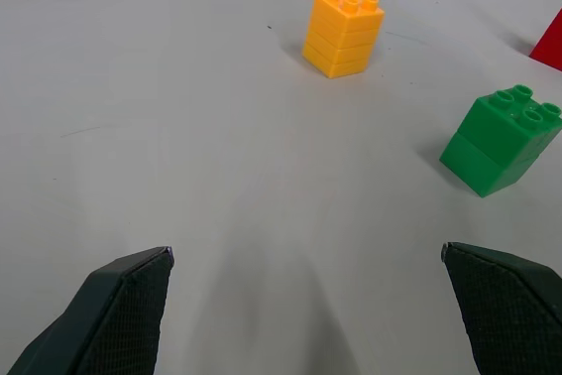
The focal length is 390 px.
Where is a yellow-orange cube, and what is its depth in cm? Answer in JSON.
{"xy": [342, 37], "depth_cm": 22.0}
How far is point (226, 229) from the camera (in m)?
0.155
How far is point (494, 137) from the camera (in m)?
0.180
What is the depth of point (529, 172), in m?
0.217
